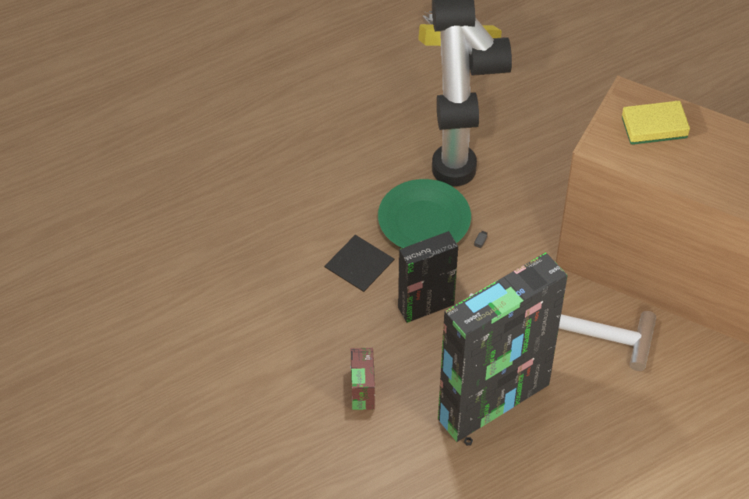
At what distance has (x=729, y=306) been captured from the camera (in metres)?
2.668

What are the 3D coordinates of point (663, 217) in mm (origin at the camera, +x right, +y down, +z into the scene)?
(477, -53, 2579)

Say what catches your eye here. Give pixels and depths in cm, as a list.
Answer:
- sponge [655,122]: 257.8 cm
- box [363,379]: 259.7 cm

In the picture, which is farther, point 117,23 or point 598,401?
point 117,23

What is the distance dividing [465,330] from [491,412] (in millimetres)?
301

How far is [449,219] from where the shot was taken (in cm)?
288.2

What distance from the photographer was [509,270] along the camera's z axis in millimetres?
2818

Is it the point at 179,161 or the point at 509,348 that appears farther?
the point at 179,161

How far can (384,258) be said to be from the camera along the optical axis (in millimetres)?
2830

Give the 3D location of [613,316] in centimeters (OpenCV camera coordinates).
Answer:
(42.2, 11.8, 275.8)

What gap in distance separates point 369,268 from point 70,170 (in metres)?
0.611

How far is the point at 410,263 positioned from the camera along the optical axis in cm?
261.1

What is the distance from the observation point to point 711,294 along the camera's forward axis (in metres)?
2.669

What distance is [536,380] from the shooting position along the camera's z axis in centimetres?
262.6

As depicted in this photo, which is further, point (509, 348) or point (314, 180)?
point (314, 180)

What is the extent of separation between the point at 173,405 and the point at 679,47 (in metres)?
1.269

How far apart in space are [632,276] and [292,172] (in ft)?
2.205

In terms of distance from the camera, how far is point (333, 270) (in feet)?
9.233
